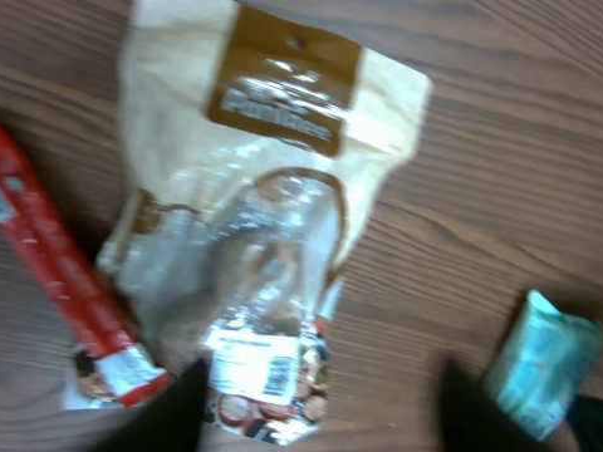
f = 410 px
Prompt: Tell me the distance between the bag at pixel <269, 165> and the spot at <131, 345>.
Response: 11.5 cm

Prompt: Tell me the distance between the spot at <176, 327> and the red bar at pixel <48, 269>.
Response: 6.7 cm

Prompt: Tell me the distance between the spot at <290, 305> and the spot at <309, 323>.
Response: 1.7 cm

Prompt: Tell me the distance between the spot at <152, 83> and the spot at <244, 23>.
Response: 5.4 cm

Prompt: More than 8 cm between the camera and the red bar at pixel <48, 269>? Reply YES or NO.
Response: YES

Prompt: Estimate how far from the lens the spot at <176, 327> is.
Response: 21.3 cm

